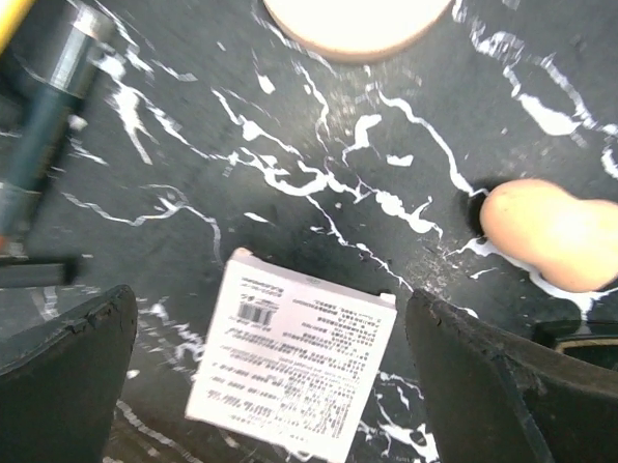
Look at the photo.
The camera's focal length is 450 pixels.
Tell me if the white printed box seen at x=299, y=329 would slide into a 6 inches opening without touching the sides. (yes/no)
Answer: Yes.
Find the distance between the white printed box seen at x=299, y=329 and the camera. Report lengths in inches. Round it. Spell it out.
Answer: Eight inches.
